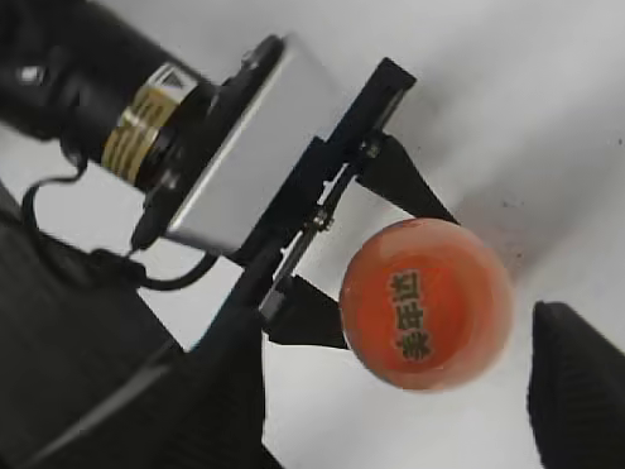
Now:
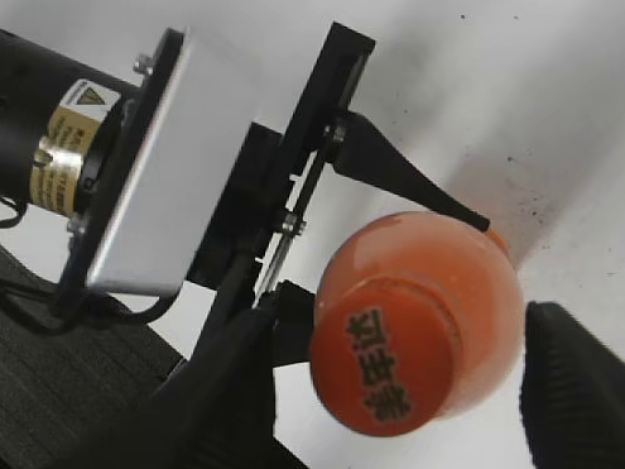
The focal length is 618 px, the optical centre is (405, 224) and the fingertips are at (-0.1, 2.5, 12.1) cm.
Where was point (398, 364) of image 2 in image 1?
[426, 316]
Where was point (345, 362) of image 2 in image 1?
[383, 310]
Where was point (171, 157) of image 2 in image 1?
[256, 136]
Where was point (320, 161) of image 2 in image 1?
[350, 171]
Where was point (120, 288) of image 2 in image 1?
[194, 239]
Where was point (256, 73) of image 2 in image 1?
[333, 84]
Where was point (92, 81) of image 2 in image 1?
[176, 67]
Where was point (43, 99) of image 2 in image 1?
[133, 74]
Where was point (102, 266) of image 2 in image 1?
[185, 216]
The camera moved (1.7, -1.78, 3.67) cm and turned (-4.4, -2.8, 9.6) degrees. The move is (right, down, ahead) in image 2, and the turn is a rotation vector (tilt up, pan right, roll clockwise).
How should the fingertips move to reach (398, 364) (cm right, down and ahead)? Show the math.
In image 1: (426, 316)
Lens distortion: small
Corrected for the turn = (426, 316) rotated by (4.4, 2.8, -9.6) degrees = (467, 261)
Disparity in y = 261 - 364 = -103 px
Pixels from centre = 261 - 224 = 37 px
Depth = (focal length × move down - pixels from centre × move ahead) / disparity = (618 × (-1.78) - 37 × 3.67) / (-103) = (-1100.04 - 135.79) / (-103) = -1235.83 / (-103) = 12.0 cm
Right of the camera = (x - centre x) × depth / focal length = (398 - 405) × 12.0 / 618 = -0.1 cm
Down from the camera = (y - centre y) × depth / focal length = (364 - 224) × 12.0 / 618 = 2.7 cm
From the fingertips = (right, down, depth) - fingertips = (-0.1, 2.7, 12.0) - (-0.1, 2.5, 12.1) = (0.0, 0.2, -0.1) cm
Is that point where the fingertips would close? yes
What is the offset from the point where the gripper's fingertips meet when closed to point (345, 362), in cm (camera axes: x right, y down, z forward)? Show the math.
In image 1: (383, 310)
Lens distortion: small
Corrected for the turn = (383, 310) rotated by (4.4, 2.8, -9.6) degrees = (424, 262)
Disparity in y = 262 - 362 = -100 px
Pixels from centre = 262 - 224 = 38 px
Depth = (focal length × move down - pixels from centre × move ahead) / disparity = (618 × (-1.78) - 38 × 3.67) / (-100) = (-1100.04 - 139.46) / (-100) = -1239.5 / (-100) = 12.4 cm
Right of the camera = (x - centre x) × depth / focal length = (345 - 405) × 12.4 / 618 = -1.2 cm
Down from the camera = (y - centre y) × depth / focal length = (362 - 224) × 12.4 / 618 = 2.8 cm
From the fingertips = (right, down, depth) - fingertips = (-1.2, 2.8, 12.4) - (-0.1, 2.5, 12.1) = (-1.1, 0.3, 0.3) cm
Is that point where the fingertips would close? yes
